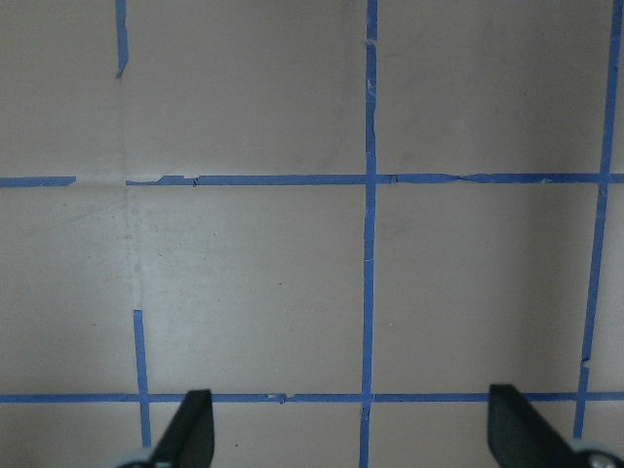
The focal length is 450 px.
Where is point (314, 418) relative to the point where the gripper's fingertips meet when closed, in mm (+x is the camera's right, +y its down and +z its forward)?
(-11, 149, 347)

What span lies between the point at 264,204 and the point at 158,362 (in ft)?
0.69

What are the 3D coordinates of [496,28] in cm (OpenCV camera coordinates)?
(17.7, -20.0, 43.9)

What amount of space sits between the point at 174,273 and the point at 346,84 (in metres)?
0.26

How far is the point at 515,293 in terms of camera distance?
1.582ft

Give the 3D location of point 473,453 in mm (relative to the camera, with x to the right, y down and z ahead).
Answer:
(181, 249, 513)

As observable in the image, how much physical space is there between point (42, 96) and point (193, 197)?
0.589 ft

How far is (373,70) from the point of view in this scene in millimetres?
447

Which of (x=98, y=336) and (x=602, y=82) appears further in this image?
(x=98, y=336)

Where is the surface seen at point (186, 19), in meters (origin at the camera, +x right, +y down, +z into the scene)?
(-0.124, -0.208, 0.440)

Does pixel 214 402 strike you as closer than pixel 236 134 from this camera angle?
No

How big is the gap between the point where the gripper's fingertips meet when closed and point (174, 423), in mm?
62

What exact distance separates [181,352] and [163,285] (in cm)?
7.8

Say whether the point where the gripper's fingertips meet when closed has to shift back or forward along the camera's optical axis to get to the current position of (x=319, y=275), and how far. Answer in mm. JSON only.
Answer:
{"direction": "forward", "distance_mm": 320}

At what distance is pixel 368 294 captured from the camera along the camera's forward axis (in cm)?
48.4

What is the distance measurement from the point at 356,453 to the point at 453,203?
0.986 feet

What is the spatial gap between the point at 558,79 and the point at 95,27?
0.46 metres

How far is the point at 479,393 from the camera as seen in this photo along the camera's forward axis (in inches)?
19.72

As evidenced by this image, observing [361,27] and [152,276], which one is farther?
[152,276]

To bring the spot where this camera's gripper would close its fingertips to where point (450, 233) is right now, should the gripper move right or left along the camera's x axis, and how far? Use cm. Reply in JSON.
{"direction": "right", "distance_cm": 13.1}

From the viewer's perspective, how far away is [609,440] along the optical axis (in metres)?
0.51

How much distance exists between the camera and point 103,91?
452 mm

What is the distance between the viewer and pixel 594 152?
0.46m

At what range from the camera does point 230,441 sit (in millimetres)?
512

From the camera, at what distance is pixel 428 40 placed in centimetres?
44.2
